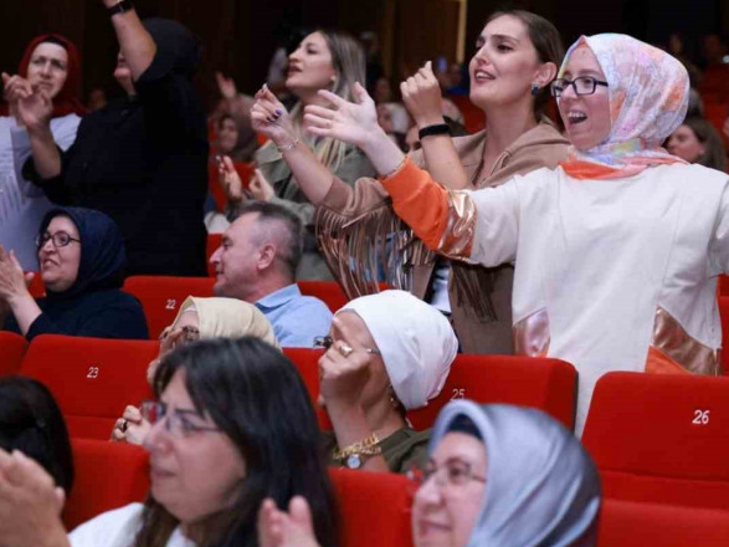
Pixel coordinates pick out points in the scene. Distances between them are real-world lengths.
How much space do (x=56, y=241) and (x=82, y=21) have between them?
24.2 feet

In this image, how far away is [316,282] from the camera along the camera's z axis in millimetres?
4183

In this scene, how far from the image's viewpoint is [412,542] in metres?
2.08

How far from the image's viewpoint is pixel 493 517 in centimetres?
168

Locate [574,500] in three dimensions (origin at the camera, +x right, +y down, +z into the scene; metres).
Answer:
(0.23, 0.25, 1.70)

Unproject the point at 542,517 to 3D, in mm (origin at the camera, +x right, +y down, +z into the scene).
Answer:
(194, 266, 1670)

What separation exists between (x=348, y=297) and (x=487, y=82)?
55 centimetres

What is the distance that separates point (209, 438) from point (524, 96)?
1505mm

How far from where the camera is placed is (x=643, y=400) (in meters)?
2.46

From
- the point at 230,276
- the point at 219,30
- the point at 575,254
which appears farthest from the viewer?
the point at 219,30

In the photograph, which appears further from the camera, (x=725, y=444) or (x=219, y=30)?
(x=219, y=30)

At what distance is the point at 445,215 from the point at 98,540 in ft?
3.06

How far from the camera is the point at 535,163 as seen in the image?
3215 millimetres

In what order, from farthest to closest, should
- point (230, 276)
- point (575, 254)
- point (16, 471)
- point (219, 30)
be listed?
point (219, 30) > point (230, 276) > point (575, 254) > point (16, 471)

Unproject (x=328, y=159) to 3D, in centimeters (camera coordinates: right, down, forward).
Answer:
(-10, -31, 423)

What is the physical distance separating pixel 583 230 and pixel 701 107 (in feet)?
11.0

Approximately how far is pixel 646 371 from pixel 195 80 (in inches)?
345

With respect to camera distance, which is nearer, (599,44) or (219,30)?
(599,44)

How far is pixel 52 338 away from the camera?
3.41m

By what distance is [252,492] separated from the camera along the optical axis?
6.71 ft

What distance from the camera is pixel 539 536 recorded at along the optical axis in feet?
5.47

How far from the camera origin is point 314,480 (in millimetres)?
2072

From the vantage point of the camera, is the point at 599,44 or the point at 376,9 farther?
the point at 376,9
